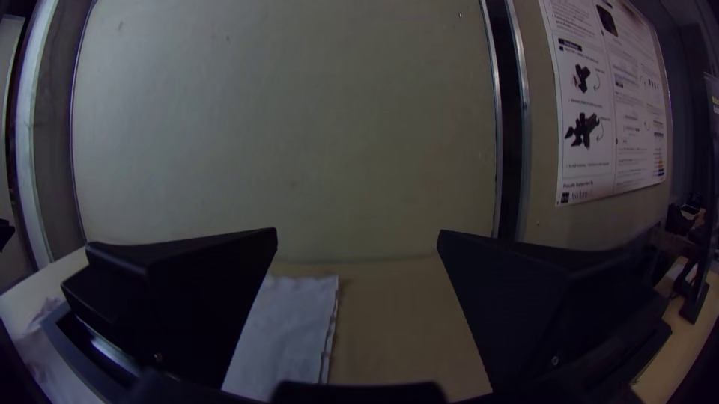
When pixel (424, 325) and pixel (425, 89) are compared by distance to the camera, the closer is pixel (424, 325).
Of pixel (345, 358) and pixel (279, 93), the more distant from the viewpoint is pixel (279, 93).
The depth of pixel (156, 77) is 52.8 cm.
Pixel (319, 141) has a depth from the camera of 55.7 cm.
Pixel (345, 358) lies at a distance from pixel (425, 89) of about 54.1 cm.
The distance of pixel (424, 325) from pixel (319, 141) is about 41.9 cm.
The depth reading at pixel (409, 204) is 57.6 cm.
